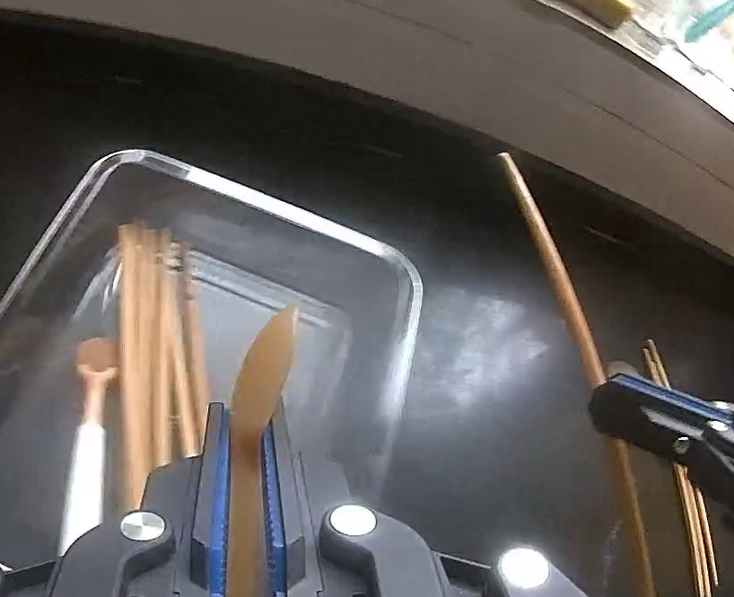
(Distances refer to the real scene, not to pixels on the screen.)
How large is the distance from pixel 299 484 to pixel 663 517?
1.375 feet

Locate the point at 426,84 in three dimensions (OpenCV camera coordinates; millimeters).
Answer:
(52, -164, 408)

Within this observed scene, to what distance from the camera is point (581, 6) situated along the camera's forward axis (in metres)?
0.351

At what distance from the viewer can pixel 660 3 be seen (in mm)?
380

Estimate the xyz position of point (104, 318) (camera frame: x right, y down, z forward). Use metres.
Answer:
(-0.147, 0.012, 0.286)

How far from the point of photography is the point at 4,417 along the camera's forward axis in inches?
9.24

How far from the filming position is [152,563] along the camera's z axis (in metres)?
0.071

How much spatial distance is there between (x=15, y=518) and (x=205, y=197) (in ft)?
0.697

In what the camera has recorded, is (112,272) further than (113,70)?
No

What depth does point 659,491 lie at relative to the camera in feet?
1.292

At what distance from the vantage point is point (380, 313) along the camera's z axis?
0.340m

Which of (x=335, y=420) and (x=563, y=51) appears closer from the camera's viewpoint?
(x=335, y=420)

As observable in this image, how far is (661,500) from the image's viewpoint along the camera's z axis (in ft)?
1.281

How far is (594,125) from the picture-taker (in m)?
0.427

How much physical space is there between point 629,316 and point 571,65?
227 millimetres

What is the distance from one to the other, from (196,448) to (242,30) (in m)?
0.295

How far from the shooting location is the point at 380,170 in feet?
1.421

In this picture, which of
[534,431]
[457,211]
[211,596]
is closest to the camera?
[211,596]

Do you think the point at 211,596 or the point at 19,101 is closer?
the point at 211,596

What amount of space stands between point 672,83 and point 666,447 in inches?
13.78

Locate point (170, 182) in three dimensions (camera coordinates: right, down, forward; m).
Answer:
(-0.116, -0.070, 0.308)

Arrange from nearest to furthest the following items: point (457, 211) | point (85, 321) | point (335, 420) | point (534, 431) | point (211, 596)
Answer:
point (211, 596)
point (85, 321)
point (335, 420)
point (534, 431)
point (457, 211)

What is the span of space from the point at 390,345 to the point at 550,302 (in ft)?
0.616
